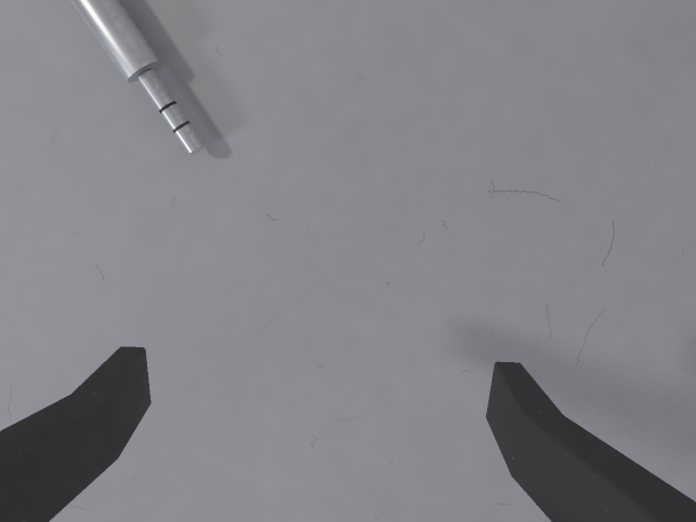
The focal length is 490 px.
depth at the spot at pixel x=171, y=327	19 centimeters
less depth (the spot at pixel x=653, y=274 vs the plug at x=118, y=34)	The plug at x=118, y=34
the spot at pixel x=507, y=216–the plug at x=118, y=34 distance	14 centimeters
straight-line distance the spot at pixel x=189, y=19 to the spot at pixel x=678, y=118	16 centimeters
